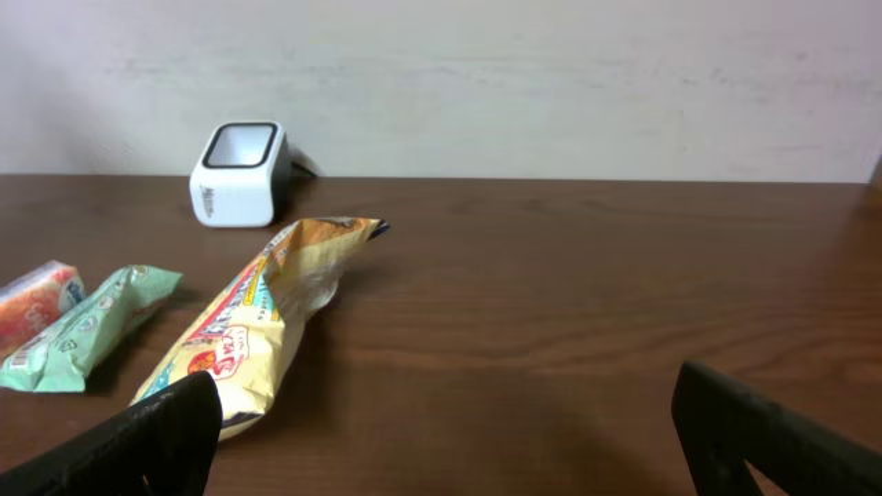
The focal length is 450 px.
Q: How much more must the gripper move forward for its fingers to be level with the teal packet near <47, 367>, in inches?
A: about 6.1 in
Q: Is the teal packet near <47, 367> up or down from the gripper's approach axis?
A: down
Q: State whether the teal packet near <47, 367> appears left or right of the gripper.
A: left
